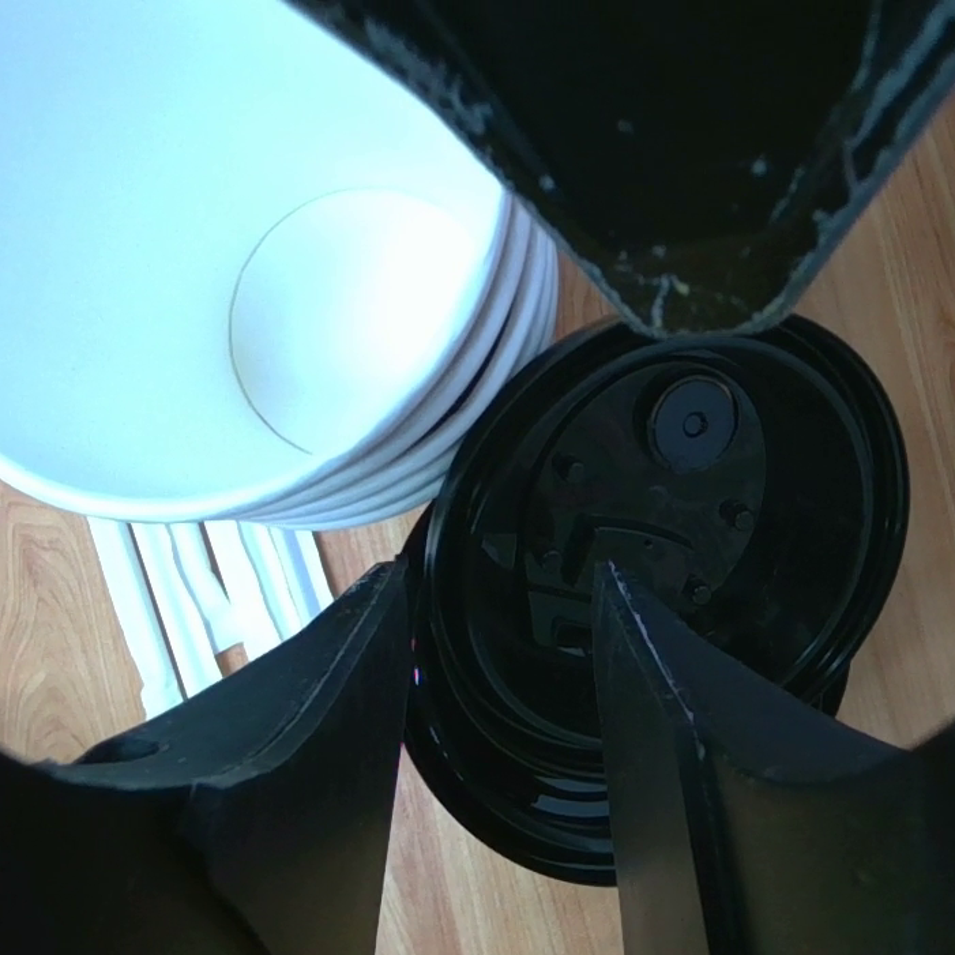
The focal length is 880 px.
### how far is the black lid at [691, 458] off the gripper centerline, left or right in cm? Leave out the unit. Positive means right.
3.6

### Tell me the along-axis distance from the gripper's tips to the black lid at [691, 458]. Answer in cm. Leave out the unit.
2.6

